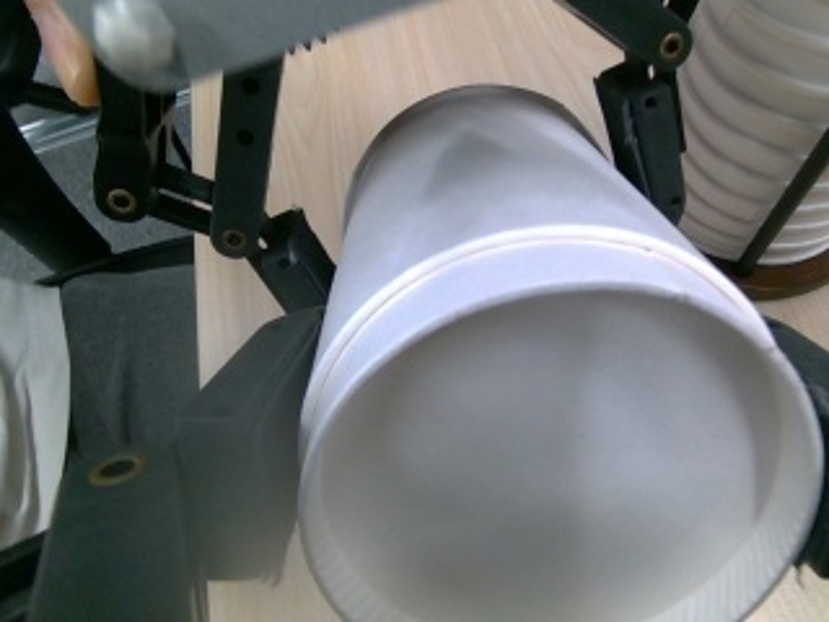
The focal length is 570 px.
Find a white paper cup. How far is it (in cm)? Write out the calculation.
Location: (563, 441)
Opposite edges: (318, 355), (777, 352)
Size in the image = √((777 - 318)² + (355 - 352)²) = 459 px
Actual size ≈ 5.4 cm
Distance from the camera = focal length × actual size / size in the image = 570 × 5.4 / 459 = 6.7 cm
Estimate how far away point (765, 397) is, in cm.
6.9
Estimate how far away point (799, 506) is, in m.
0.072
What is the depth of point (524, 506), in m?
0.077
